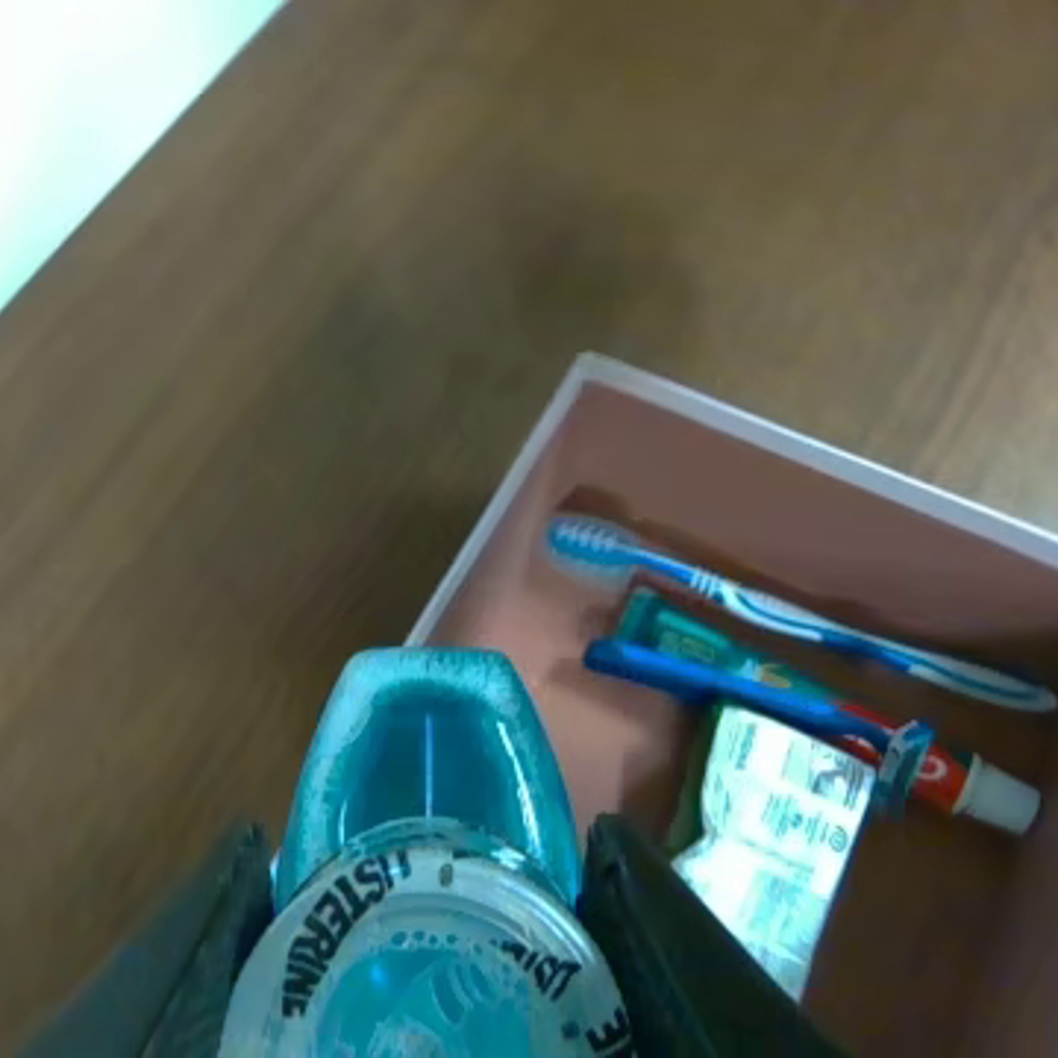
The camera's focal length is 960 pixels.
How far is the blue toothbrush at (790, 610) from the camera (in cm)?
32.8
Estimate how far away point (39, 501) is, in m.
0.43
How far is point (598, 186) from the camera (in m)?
0.46
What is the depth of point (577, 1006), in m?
0.07
